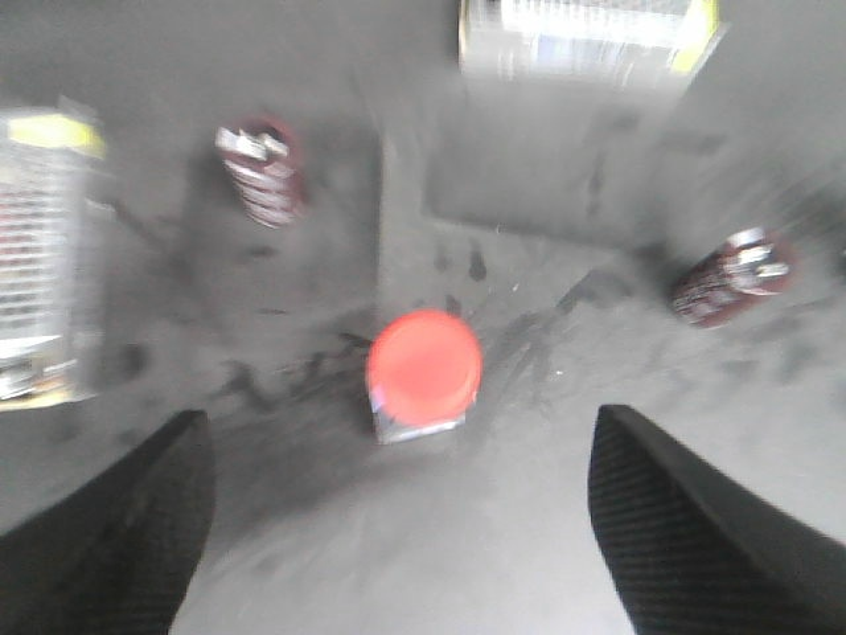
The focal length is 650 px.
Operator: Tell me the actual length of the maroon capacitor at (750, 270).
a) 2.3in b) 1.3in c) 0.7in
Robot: a)
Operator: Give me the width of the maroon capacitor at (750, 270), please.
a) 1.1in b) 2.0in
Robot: a)
